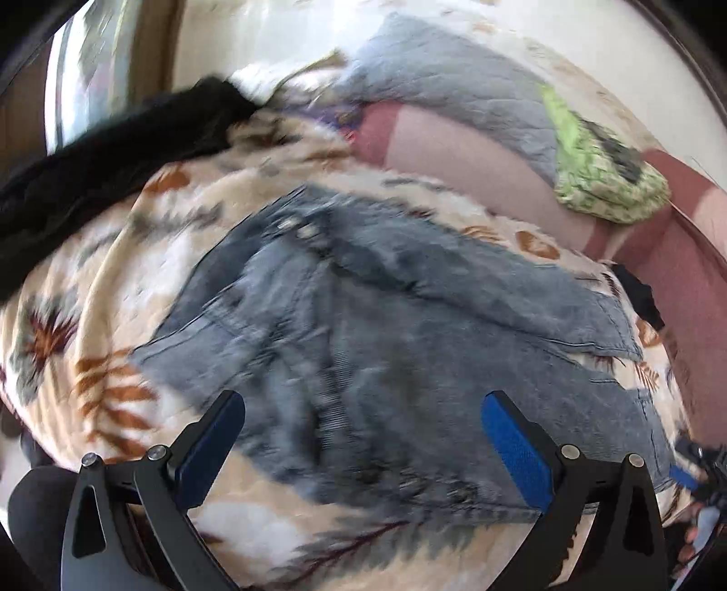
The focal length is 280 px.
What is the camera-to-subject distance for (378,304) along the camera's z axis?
0.778 ft

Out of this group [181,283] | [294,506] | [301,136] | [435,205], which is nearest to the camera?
[294,506]

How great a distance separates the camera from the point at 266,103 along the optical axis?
0.538 m

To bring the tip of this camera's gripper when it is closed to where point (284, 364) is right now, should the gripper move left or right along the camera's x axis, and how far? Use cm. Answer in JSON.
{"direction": "left", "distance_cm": 4.7}

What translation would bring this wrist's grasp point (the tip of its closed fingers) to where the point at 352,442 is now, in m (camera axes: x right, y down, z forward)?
(-0.005, 0.037, 0.011)

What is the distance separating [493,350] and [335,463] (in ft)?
0.603

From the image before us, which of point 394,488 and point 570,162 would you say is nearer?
point 394,488

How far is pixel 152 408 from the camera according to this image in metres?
0.135

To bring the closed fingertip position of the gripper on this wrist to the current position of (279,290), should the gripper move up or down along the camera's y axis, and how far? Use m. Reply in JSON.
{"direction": "up", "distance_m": 0.051}

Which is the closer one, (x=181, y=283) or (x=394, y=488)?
(x=394, y=488)

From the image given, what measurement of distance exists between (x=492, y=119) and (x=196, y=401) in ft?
2.405

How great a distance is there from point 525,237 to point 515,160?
221 mm

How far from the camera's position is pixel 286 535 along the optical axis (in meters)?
0.117

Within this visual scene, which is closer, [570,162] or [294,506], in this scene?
[294,506]

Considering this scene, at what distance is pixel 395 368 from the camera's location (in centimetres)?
18.3

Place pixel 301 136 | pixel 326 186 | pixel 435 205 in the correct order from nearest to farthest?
1. pixel 326 186
2. pixel 435 205
3. pixel 301 136

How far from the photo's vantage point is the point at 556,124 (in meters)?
0.445

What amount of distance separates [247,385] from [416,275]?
0.176 m

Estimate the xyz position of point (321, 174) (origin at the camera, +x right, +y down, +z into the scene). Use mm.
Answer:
(-71, -245, 449)

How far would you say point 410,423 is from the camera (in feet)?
0.530

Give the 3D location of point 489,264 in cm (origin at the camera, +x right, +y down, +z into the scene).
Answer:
(17.7, -6.6, 35.6)

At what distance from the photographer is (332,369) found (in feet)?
0.533

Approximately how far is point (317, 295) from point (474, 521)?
0.634 feet

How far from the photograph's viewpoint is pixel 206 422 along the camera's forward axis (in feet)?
0.253

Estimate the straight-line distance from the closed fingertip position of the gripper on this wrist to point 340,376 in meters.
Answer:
0.033

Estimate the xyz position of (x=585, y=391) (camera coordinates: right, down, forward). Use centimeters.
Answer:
(25.1, 8.9, 23.0)

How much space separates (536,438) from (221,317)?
195 mm
